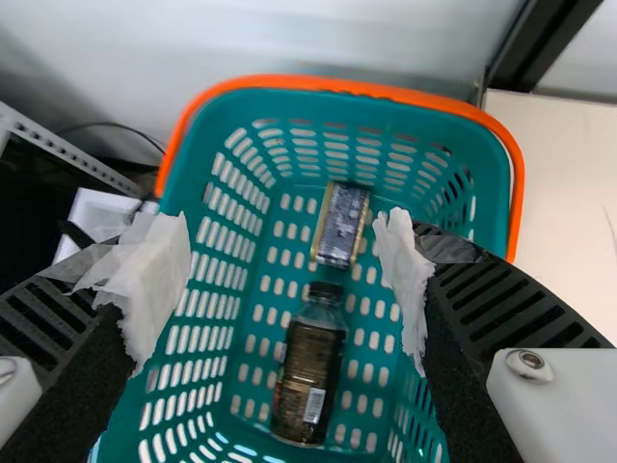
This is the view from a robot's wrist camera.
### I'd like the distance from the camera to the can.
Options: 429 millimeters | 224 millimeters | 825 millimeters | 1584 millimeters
429 millimeters

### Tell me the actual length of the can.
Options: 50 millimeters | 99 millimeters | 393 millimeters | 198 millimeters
99 millimeters

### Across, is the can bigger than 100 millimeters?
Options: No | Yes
No

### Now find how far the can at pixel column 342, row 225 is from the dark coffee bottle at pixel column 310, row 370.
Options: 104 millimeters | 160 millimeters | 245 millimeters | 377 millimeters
160 millimeters

